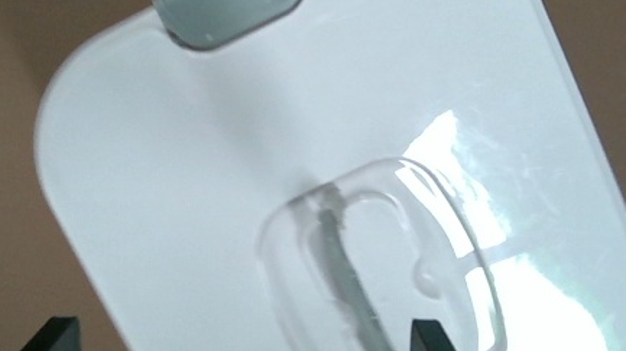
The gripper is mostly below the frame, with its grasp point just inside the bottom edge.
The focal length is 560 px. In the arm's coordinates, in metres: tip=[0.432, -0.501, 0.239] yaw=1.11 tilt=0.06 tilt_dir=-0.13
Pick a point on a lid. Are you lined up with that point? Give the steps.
Lid: at (278, 188)
Where the gripper would land: (254, 246)
Error right in the picture ≈ 0.011 m
Error up in the picture ≈ 0.027 m
Picture right, in the arm's axes = (cos(yaw), sin(yaw)) = (cos(1.11), sin(1.11)) = (0.445, 0.896)
Picture up, in the arm's axes = (-sin(yaw), cos(yaw)) = (-0.896, 0.445)
Move = error right × picture right + error up × picture up = 0.011 × (0.445, 0.896) + 0.027 × (-0.896, 0.445) = (-0.019, 0.022) m
Target = tip + move = (0.432, -0.501) + (-0.019, 0.022) = (0.413, -0.479) m
Distance to move = √((-0.019)² + 0.022²) = 0.029 m
Lined up (within 0.02 m)? 0.029 ≥ 0.02, so no
